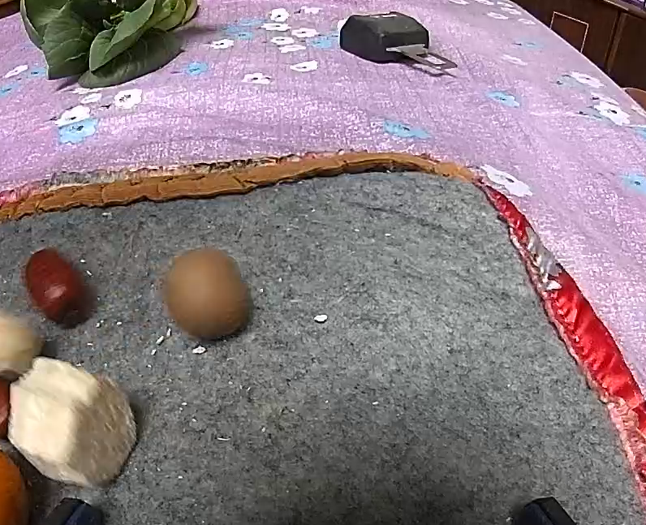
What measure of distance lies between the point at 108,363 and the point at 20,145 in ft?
0.60

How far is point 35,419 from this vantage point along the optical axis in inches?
3.92

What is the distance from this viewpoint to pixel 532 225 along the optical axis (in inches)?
7.31

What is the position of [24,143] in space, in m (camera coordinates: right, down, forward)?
(-0.166, -0.076, 0.243)

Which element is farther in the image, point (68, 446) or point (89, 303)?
point (89, 303)

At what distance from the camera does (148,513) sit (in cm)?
10.2

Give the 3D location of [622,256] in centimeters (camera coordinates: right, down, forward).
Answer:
(12.1, -0.8, 17.8)

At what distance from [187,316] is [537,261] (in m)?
0.11

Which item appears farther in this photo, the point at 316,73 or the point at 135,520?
the point at 316,73

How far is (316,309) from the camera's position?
0.483 ft

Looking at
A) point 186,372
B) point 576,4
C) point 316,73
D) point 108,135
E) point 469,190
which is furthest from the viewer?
point 576,4

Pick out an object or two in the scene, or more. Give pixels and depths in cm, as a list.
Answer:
- leafy green vegetable (110, 19): 31.8 cm
- purple flowered tablecloth (455, 112): 26.5 cm

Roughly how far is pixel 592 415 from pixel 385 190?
0.344ft

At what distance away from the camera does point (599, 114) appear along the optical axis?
28.0cm

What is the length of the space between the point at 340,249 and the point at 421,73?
201 millimetres

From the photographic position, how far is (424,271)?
15.6cm

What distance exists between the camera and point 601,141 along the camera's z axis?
252 mm

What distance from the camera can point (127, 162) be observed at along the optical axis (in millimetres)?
212
